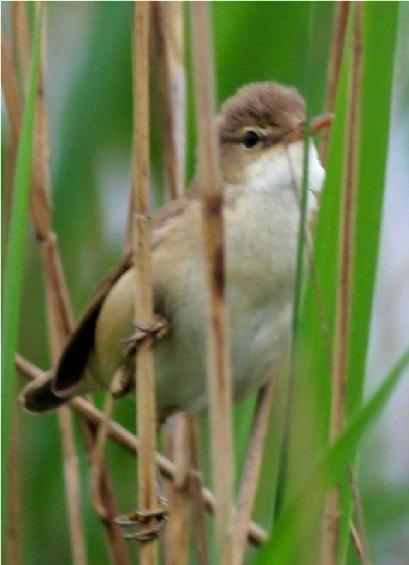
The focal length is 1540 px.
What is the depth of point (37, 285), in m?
0.412
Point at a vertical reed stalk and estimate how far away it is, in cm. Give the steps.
Location: (52, 315)
Opposite edges: (42, 43), (77, 562)
Apparent size = √((77 - 42)² + (562 - 43)²) = 520 px
Real size ≈ 12.1 cm
Depth = focal length · real size / apparent size = 1540 · 12.1 / 520 = 35.8 cm
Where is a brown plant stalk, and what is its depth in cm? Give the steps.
Location: (134, 445)
Opposite edges: (15, 359), (265, 539)
Apparent size = √((265 - 15)² + (539 - 359)²) = 308 px
Real size ≈ 7.6 cm
Depth = focal length · real size / apparent size = 1540 · 7.6 / 308 = 38.0 cm
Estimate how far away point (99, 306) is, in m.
0.353
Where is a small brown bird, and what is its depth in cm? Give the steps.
Location: (181, 268)
Opposite edges: (45, 409), (322, 116)
Apparent size = √((322 - 45)² + (409 - 116)²) = 403 px
Real size ≈ 8.9 cm
Depth = focal length · real size / apparent size = 1540 · 8.9 / 403 = 34.0 cm
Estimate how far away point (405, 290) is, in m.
0.431
